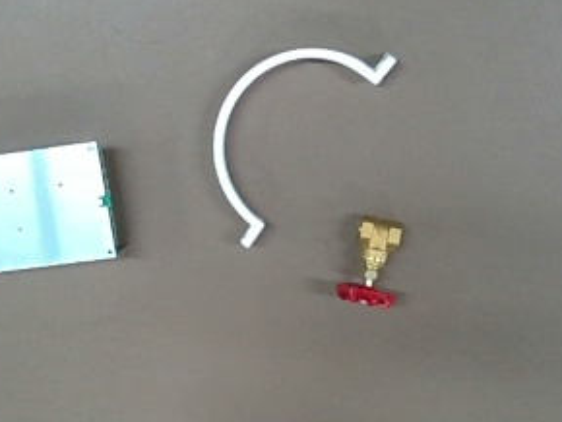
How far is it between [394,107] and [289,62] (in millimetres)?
96

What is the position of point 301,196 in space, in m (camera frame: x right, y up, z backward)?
(0.017, 0.012, -0.652)

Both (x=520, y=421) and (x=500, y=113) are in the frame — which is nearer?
(x=500, y=113)

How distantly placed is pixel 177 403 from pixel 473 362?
0.271 meters

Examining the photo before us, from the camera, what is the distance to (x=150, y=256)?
664 mm

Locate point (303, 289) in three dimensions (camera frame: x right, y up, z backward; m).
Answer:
(0.019, -0.070, -0.667)

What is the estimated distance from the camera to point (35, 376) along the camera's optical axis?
2.247ft

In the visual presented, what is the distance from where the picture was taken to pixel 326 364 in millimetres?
679

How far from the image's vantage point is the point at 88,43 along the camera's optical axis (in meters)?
0.631

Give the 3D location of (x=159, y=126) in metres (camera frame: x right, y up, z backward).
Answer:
(-0.104, 0.072, -0.643)

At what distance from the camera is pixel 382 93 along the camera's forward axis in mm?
636

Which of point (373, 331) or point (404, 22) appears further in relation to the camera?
point (373, 331)

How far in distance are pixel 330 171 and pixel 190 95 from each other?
13.5 centimetres

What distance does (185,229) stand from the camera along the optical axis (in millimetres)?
659

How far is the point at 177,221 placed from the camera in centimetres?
65.7

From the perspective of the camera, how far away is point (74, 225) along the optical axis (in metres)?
0.621

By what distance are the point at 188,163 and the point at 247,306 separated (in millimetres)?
138

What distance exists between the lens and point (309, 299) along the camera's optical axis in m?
0.669

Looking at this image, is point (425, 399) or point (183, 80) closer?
point (183, 80)

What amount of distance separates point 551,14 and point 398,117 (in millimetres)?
149

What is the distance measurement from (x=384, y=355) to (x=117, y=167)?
29.0 centimetres
